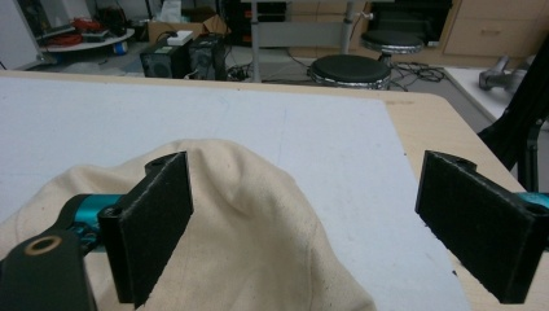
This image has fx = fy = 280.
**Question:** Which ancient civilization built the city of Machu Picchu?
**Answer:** Machu Picchu was built by the Inca in the 15th century.

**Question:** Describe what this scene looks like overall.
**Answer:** A robot gripper's two black jaws are open over a table with a white surface and a light wooden edge. A crumpled beige fabric item lies on the table at the lower left. Behind the table is a cluttered room with stools, cables, black boxy equipment and cabinets.

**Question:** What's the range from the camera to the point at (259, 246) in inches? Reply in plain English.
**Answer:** The photo places the point at (259, 246) at a depth of 6.3in.

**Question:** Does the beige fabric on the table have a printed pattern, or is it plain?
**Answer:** It is plain beige, with soft folds and wrinkles but no printed pattern.

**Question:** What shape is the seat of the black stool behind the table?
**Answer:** Round

